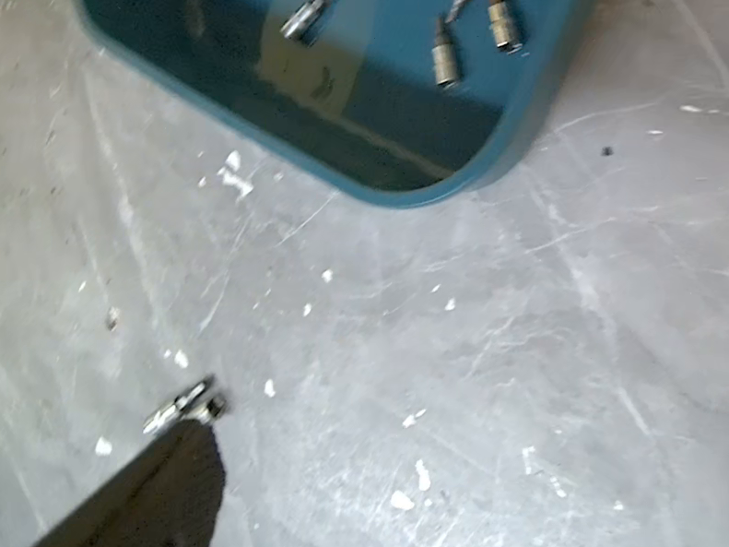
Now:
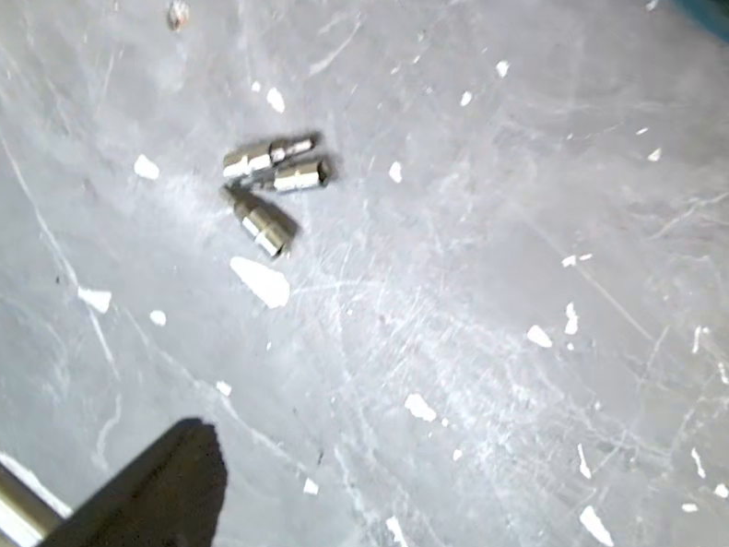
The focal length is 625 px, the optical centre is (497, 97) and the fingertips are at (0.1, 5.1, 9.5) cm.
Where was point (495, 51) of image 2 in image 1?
[319, 264]
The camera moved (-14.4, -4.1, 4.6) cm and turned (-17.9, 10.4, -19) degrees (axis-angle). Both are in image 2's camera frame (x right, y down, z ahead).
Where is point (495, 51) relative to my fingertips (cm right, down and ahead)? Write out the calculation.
In image 1: (319, 264)
Lens distortion: small
Without the rotation = (319, 264) rotated by (17.9, -10.4, 19) degrees = (179, -17)
Shift in x = 179 - 495 = -316 px
Pixels from centre = 179 - 497 = -318 px
Depth = (focal length * move right - pixels from centre * move ahead) / shift = (625 * (-14.4) - (-318) * 4.6) / (-316) = (-9000 - (-1462.8)) / (-316) = -7537.2 / (-316) = 23.9 cm
Right of the camera = (x - centre x) * depth / focal length = (495 - 497) * 23.9 / 625 = -0.1 cm
Down from the camera = (y - centre y) * depth / focal length = (51 - 97) * 23.9 / 625 = -1.8 cm
Offset = (right, down, depth) - fingertips = (-0.1, -1.8, 23.9) - (0.1, 5.1, 9.5) = (-0.2, -6.9, 14.4) cm
Is that point where the fingertips would close? no
